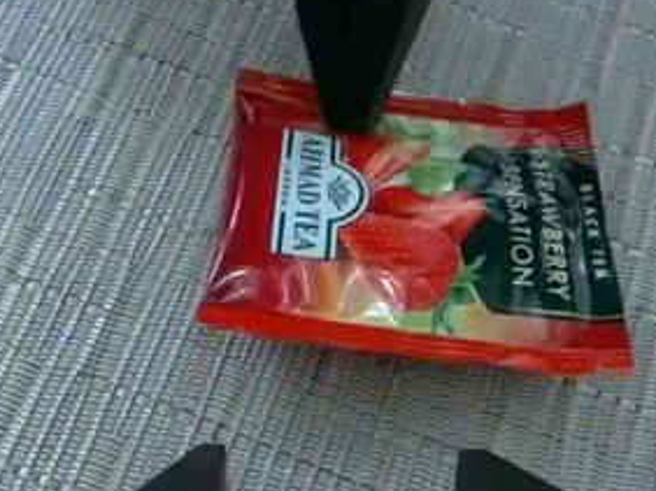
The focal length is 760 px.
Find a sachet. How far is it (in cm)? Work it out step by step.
Pixel: (417, 224)
Edge pixels: (223, 201), (607, 243)
Span in the image = √((607 − 223)² + (243 − 201)²) = 386 px
True span ≈ 7.6 cm
Distance from the camera = focal length × true span / span in the image = 760 × 7.6 / 386 = 15.0 cm
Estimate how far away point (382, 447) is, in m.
0.147
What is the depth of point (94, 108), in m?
0.160
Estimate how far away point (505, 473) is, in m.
0.096
